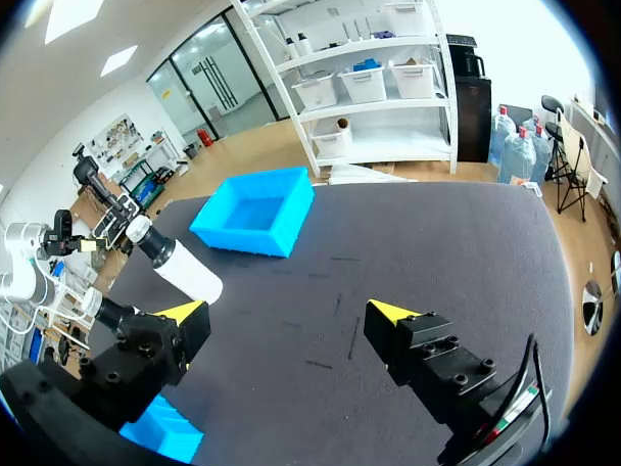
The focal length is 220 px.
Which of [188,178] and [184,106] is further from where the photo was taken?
[184,106]

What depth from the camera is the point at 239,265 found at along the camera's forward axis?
394 mm

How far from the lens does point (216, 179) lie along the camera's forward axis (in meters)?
2.65

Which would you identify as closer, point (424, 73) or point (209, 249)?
point (209, 249)

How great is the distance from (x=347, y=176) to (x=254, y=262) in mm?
1232

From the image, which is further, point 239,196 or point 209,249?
point 239,196

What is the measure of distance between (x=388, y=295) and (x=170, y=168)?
4.90 metres

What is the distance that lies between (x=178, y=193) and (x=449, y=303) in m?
3.54

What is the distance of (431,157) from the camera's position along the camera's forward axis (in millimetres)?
1278

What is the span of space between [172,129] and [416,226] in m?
5.37

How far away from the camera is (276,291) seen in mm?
328

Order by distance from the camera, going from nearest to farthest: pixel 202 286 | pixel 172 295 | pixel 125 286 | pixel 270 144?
pixel 202 286 → pixel 172 295 → pixel 125 286 → pixel 270 144

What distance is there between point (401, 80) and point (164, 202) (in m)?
3.51

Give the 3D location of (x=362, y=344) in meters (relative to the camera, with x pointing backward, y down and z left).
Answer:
(-0.235, 0.137, -0.065)

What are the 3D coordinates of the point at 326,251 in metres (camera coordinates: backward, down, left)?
(-0.347, 0.030, -0.026)

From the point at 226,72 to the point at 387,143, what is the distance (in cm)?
316.2

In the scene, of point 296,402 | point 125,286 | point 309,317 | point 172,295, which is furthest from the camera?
point 125,286

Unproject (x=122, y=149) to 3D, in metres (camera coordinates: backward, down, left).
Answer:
(-2.782, -1.637, 3.664)

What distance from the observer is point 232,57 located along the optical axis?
248.9cm

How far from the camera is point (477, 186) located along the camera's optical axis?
1.032ft

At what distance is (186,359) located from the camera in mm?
68

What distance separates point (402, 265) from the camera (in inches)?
11.24

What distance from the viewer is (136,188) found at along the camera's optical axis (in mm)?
2970
